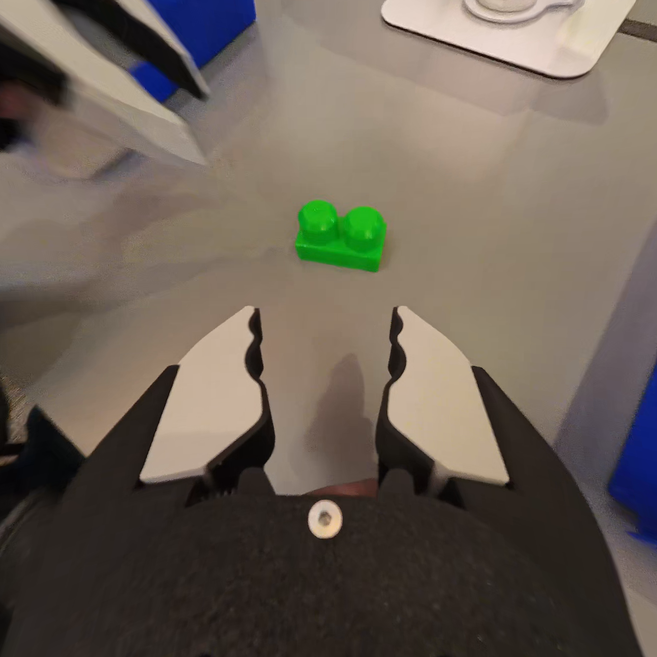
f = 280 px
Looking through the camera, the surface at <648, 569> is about 5.8 in away.
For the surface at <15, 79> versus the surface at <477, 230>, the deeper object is the surface at <477, 230>.
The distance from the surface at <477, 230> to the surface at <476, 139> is 3.8 in.
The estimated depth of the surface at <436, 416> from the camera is 2.9 in.
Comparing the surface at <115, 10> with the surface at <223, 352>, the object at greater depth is the surface at <115, 10>.
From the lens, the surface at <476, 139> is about 9.7 in away.
